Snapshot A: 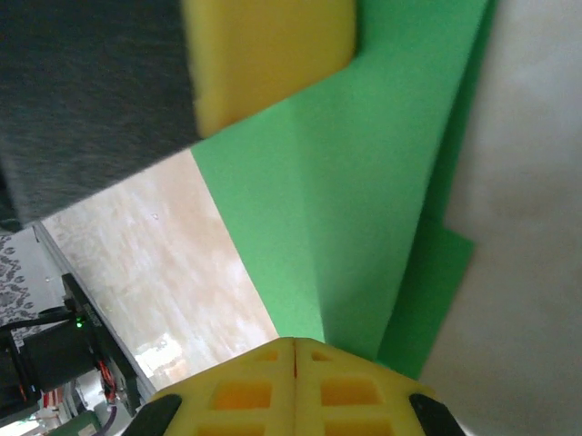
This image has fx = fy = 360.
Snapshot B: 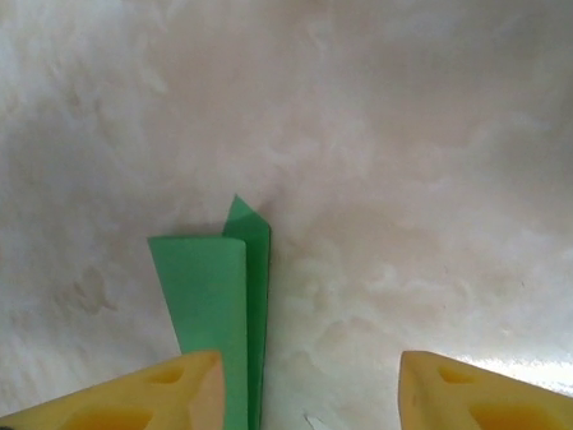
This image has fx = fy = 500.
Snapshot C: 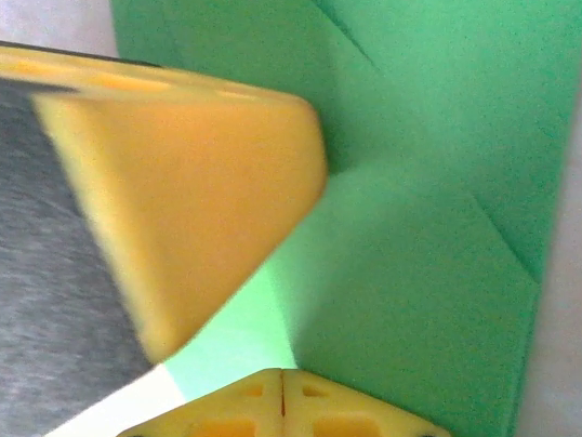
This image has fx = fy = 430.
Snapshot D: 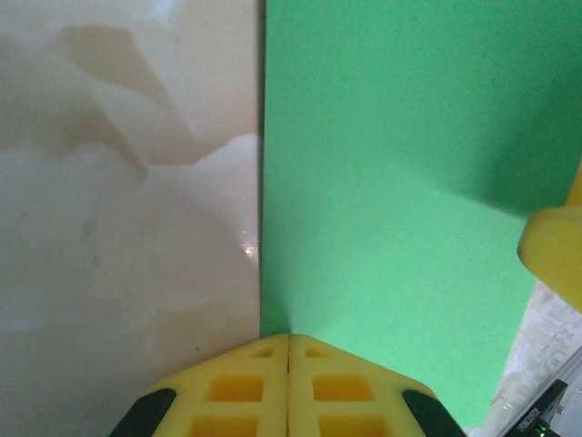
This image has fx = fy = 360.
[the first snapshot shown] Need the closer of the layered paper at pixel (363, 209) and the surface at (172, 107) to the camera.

The surface at (172, 107)

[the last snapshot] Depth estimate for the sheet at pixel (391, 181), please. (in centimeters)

8.7 cm

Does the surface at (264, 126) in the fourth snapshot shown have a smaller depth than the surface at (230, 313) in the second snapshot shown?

Yep

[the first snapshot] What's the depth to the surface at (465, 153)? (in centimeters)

6.5 cm

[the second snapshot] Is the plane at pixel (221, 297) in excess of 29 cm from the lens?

Nope

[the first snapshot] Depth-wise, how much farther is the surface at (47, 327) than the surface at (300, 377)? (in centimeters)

31.2 cm

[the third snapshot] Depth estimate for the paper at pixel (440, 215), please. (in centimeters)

6.5 cm

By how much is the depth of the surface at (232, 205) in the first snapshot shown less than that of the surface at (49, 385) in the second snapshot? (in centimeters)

26.0 cm

